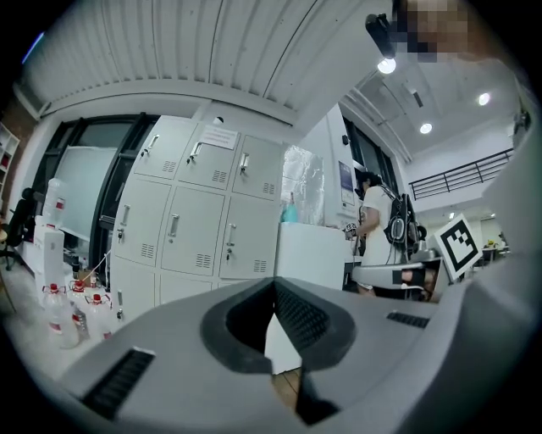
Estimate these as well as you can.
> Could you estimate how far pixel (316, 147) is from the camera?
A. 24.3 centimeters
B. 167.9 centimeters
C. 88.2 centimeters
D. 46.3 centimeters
B
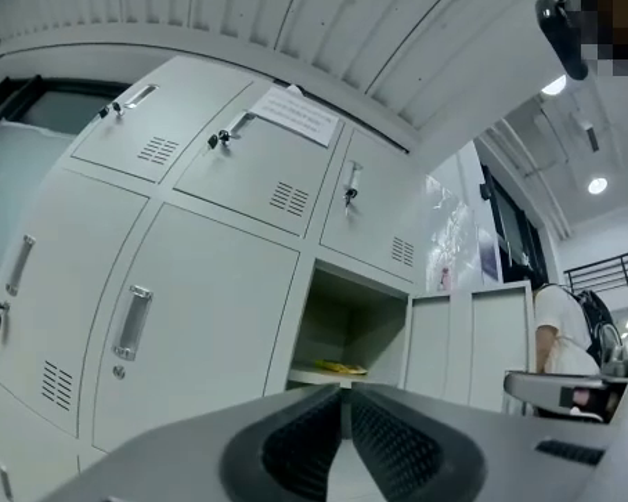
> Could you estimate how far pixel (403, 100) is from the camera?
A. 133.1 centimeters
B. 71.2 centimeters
A
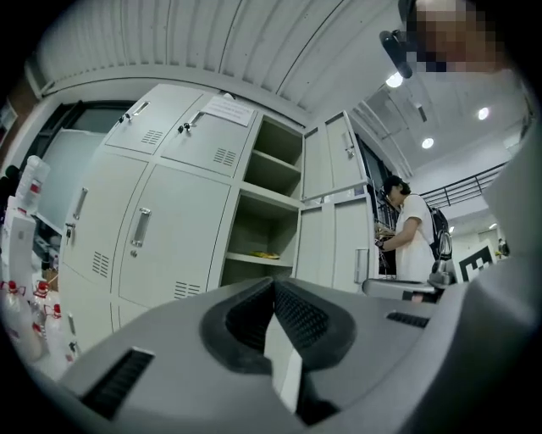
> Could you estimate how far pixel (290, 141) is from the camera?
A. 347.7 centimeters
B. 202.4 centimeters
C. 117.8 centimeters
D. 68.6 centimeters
D
